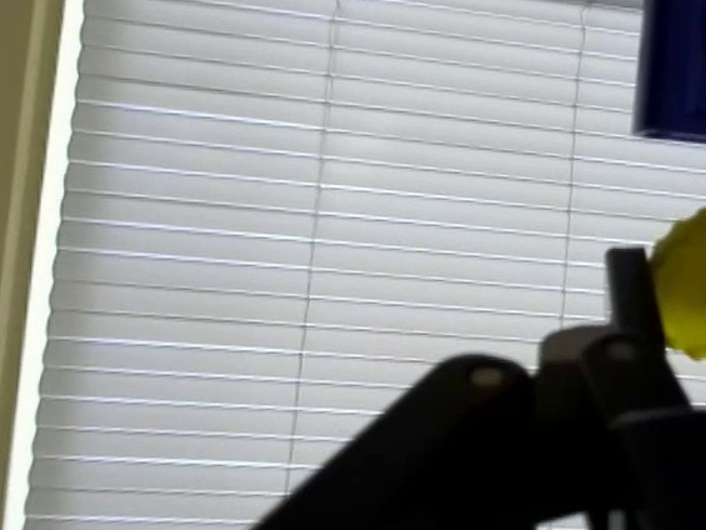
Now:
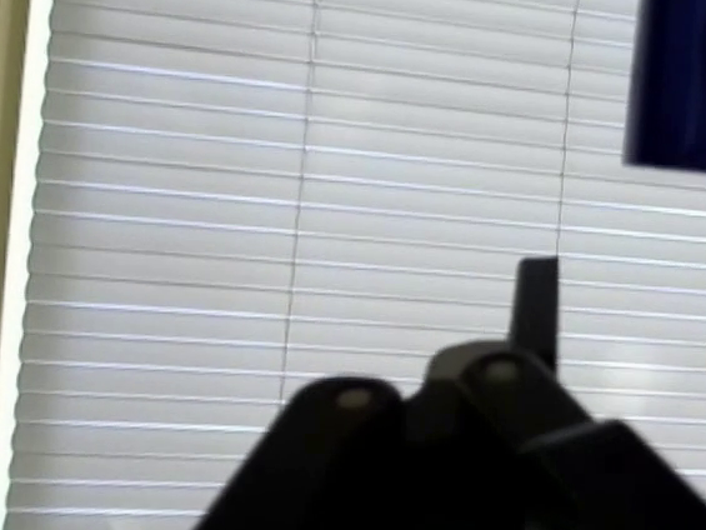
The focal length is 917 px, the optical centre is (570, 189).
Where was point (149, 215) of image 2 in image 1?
[167, 251]
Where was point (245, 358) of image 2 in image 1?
[259, 391]
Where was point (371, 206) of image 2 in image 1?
[383, 242]
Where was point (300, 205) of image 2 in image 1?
[314, 241]
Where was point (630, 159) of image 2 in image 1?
[638, 125]
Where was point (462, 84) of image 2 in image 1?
[472, 123]
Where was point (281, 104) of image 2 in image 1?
[298, 143]
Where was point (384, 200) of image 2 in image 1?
[395, 236]
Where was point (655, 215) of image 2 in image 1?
hidden
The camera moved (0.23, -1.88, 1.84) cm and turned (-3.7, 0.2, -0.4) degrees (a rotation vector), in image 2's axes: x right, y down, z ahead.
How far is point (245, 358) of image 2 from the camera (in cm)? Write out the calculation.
Same point in image 1: (259, 391)
Lens distortion: small
Corrected for the turn = (259, 391) rotated by (3.7, -0.2, 0.4) degrees = (258, 328)
Parallax in y = 328 − 358 = -30 px
Pixels from centre = 328 − 189 = 139 px
Depth = (focal length × move down − pixels from centre × move ahead) / parallax = (917 × (-1.88) − 139 × 1.84) / (-30) = (-1723.96 − 255.76) / (-30) = -1979.72 / (-30) = 66.0 cm
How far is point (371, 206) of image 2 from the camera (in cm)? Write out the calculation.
Same point in image 1: (383, 242)
Lens distortion: small
Corrected for the turn = (383, 242) rotated by (3.7, -0.2, 0.4) degrees = (380, 181)
Parallax in y = 181 − 206 = -25 px
Pixels from centre = 181 − 189 = -8 px
Depth = (focal length × move down − pixels from centre × move ahead) / parallax = (917 × (-1.88) − (-8) × 1.84) / (-25) = (-1723.96 − (-14.72)) / (-25) = -1709.24 / (-25) = 68.4 cm
